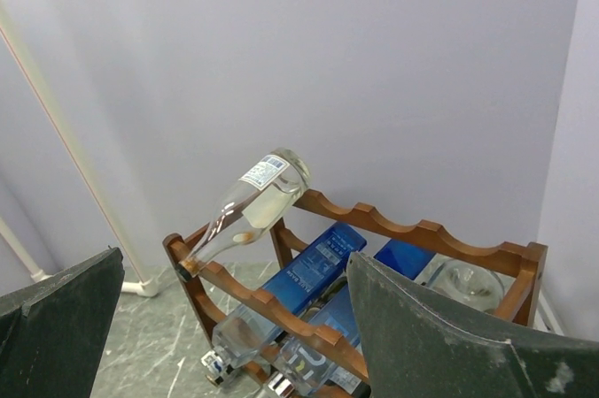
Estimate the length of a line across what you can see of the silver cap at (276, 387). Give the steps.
Physical size ≈ 3.1 cm
Opposite edges: (267, 380), (290, 397)
Apparent size = √((290 − 267)² + (397 − 380)²) = 29 px
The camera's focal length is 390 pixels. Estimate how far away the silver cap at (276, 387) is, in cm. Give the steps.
Depth = focal length × physical size / apparent size = 390 × 3.1 / 29 = 41.7 cm
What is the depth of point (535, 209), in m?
0.696
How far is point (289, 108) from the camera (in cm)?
70.5
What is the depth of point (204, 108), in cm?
74.5
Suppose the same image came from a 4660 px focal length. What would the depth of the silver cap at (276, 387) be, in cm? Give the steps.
Depth = focal length × physical size / apparent size = 4660 × 3.1 / 29 = 498.1 cm
